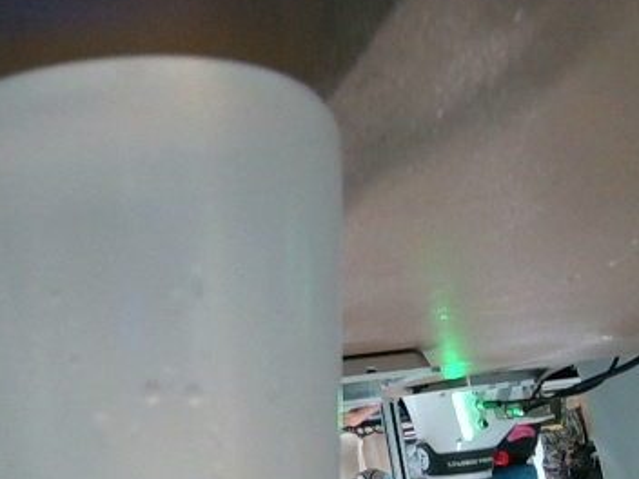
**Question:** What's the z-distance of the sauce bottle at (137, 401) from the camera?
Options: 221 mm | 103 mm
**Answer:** 103 mm

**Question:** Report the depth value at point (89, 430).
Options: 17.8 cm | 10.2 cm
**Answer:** 10.2 cm

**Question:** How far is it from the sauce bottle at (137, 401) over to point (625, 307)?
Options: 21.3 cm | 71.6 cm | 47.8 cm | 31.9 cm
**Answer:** 47.8 cm

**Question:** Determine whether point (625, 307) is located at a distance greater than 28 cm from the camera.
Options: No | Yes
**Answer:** Yes

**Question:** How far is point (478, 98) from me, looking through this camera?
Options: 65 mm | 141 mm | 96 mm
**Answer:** 141 mm

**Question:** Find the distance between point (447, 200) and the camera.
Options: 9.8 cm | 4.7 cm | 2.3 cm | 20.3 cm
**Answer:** 20.3 cm

